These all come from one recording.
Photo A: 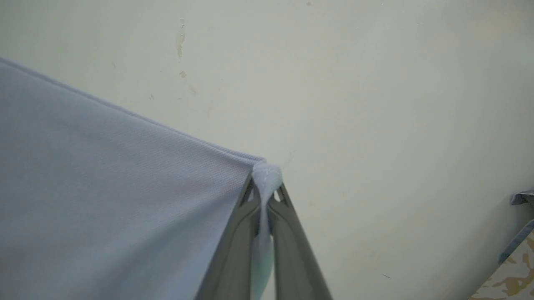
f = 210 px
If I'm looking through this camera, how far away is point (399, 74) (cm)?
Around 50.5 cm
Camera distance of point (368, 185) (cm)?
Around 54.3 cm
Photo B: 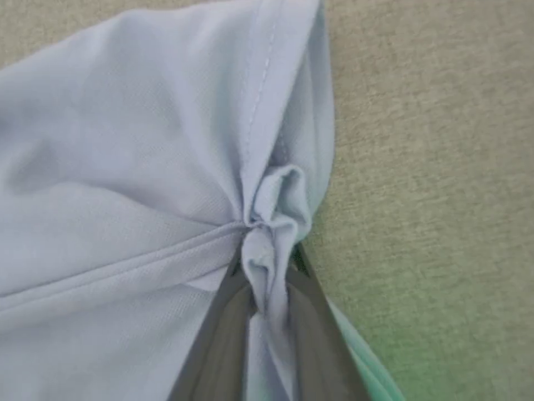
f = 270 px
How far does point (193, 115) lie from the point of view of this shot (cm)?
Around 9.1 cm
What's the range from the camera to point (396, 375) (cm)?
Around 9.1 cm
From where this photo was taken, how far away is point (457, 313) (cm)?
Around 8.8 cm
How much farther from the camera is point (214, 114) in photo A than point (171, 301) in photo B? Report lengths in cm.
42.4 cm
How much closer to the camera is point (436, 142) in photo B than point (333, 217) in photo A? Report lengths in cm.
46.6 cm
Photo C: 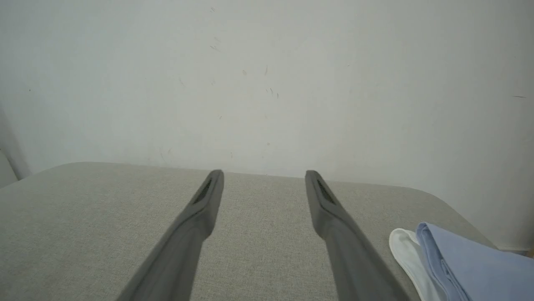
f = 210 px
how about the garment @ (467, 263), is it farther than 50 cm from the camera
No
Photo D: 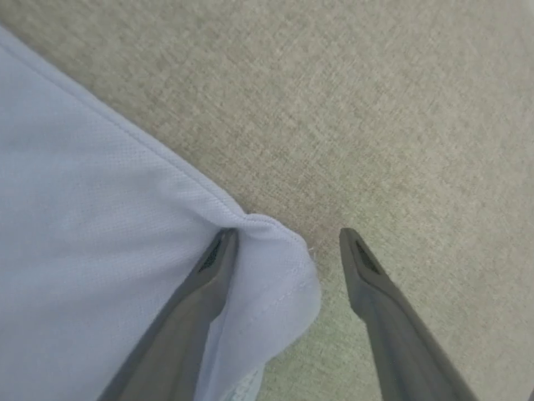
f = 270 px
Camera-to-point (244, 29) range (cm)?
Around 8.9 cm
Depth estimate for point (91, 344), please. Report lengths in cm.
Around 8.3 cm
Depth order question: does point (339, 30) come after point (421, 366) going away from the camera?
Yes
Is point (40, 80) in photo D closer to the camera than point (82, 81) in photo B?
Yes
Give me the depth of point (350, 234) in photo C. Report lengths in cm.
Around 6.9 cm
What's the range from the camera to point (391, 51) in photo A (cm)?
Around 49.7 cm
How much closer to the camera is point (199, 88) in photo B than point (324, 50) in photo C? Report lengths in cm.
43.6 cm
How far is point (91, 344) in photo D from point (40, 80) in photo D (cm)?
Around 7.3 cm
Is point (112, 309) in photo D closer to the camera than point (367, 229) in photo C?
Yes
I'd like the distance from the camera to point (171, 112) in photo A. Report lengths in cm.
Around 51.4 cm
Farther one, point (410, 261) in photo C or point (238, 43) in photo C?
Point (238, 43) in photo C
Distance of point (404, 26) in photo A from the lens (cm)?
Around 48.8 cm
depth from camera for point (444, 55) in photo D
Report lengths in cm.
Around 11.6 cm
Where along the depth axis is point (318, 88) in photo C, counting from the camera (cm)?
Around 56.0 cm
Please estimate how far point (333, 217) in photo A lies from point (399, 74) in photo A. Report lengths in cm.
Around 40.6 cm
